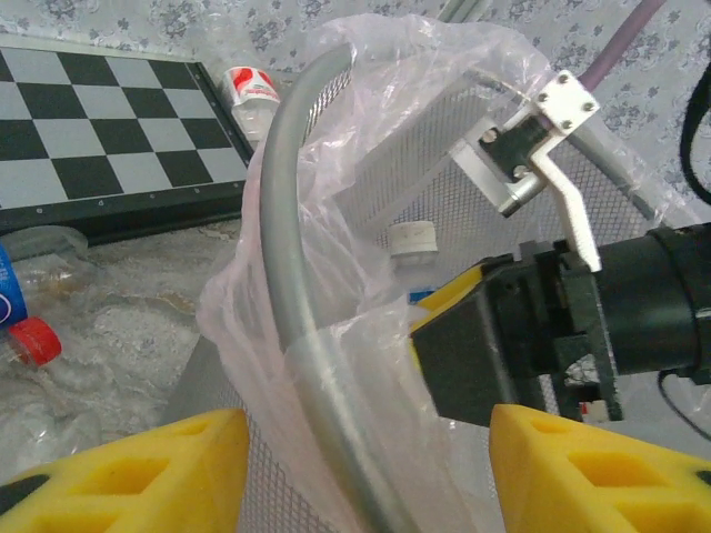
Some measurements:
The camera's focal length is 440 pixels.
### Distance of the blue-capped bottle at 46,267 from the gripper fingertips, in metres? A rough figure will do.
roughly 0.29 m

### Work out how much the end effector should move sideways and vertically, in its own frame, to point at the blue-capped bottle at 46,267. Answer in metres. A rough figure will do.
left: 0.21 m and down: 0.05 m

